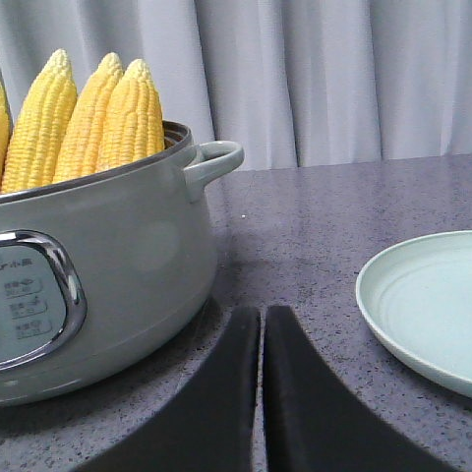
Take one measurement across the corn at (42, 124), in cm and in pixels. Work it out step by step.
True span ~ 3.8 cm
Endpoints: (18, 117), (65, 131)
Span in pixels = sqrt((65 - 18)**2 + (131 - 117)**2) = 49 px
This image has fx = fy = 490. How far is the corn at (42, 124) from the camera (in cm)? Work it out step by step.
Distance = focal length * true span / span in pixels = 490 * 3.8 / 49 = 38.0 cm
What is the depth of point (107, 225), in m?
0.267
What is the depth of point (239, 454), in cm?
6.1
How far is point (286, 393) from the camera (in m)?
0.079
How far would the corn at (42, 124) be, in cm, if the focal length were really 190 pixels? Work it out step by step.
Distance = focal length * true span / span in pixels = 190 * 3.8 / 49 = 14.7 cm
